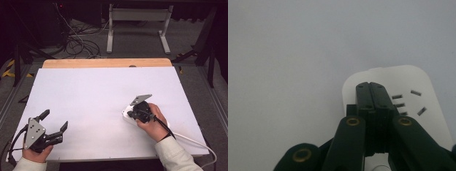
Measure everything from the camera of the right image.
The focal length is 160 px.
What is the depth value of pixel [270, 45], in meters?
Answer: 0.173 m
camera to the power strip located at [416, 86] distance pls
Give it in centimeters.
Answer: 11.3 cm
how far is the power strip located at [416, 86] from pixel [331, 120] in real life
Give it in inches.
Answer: 2.9 in
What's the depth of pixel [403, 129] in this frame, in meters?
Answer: 0.064 m
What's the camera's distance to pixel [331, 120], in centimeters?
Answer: 14.0 cm
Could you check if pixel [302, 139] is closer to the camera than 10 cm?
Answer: no
